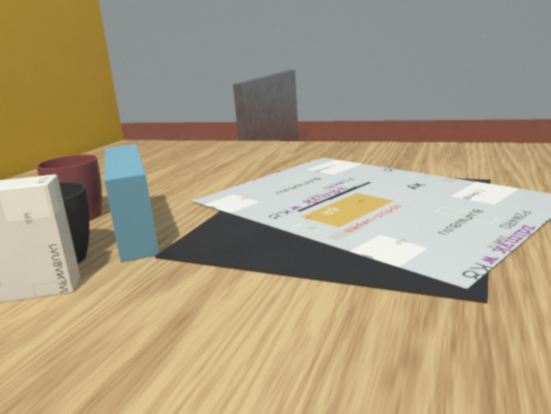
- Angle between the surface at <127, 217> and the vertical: 0 degrees
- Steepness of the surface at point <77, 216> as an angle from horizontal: 85 degrees
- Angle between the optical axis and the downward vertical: 71 degrees
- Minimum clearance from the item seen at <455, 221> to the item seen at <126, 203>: 1.8 in
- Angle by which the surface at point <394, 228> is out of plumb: 90 degrees
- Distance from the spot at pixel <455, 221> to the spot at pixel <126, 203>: 10.4 in
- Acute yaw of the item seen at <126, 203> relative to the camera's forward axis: 17 degrees
